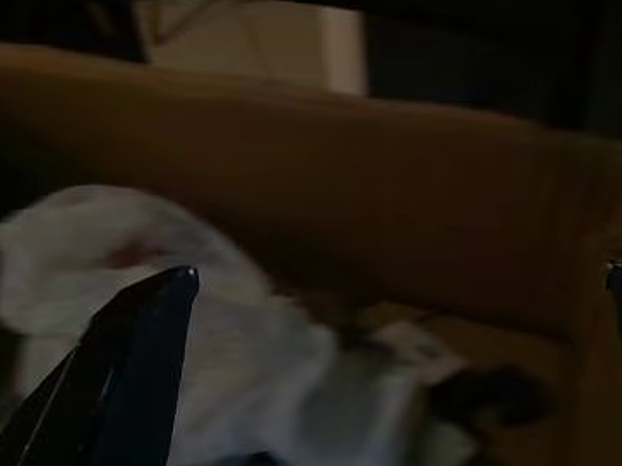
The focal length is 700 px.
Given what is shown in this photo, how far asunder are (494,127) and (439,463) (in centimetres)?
18.9

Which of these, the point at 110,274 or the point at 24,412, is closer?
the point at 24,412

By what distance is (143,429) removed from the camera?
88mm

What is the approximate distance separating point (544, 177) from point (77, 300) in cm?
25.1

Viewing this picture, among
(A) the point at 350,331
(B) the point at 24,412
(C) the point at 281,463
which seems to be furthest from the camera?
(A) the point at 350,331

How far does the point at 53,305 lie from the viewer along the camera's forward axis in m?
0.362

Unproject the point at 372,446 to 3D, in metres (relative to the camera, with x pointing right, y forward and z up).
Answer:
(0.031, 0.363, -0.107)

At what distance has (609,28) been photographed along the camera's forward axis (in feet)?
1.425

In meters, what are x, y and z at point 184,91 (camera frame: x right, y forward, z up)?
(-0.073, 0.405, 0.082)

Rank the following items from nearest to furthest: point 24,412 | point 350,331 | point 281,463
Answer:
point 24,412, point 281,463, point 350,331

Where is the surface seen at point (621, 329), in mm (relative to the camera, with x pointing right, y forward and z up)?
(47, 105, -15)

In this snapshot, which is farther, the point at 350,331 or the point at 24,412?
the point at 350,331

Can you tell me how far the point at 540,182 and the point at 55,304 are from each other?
0.259 meters

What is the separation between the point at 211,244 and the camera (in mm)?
452

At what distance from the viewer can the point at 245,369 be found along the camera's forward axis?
1.132 ft

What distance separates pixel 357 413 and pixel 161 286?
29.0 centimetres

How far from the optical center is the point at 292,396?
0.344 metres

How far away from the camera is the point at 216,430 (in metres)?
0.343

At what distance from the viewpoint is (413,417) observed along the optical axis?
391 mm

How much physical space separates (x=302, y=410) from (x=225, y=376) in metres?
0.041

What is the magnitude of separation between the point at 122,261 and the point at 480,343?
239mm

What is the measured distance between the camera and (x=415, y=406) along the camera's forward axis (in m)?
0.393

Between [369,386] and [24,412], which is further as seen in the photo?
[369,386]
